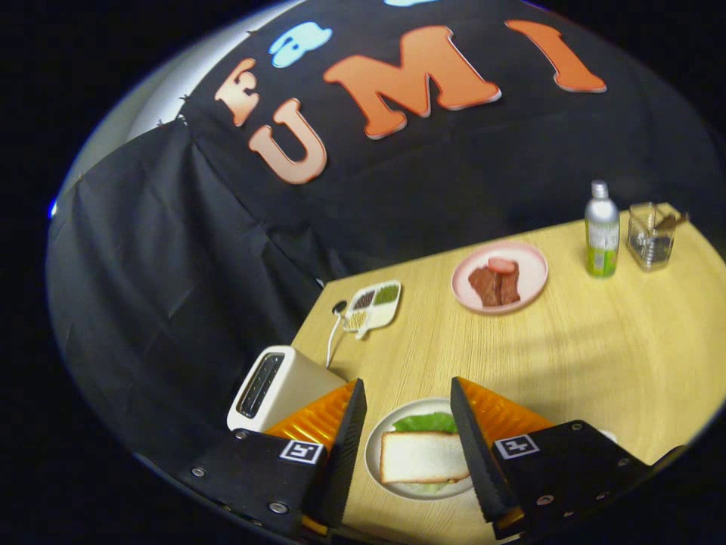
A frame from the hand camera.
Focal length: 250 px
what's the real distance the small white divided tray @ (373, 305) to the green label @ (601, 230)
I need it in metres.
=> Looks like 0.529 metres.
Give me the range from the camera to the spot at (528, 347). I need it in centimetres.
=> It's about 30.3 centimetres away.
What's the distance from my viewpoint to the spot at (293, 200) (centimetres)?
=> Approximately 86.2 centimetres.
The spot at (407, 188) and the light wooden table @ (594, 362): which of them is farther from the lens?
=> The spot at (407, 188), I'd say.
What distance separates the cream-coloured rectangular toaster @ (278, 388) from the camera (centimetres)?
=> 31.8 centimetres, roughly.
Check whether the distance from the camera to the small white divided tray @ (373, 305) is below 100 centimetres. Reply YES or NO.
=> YES
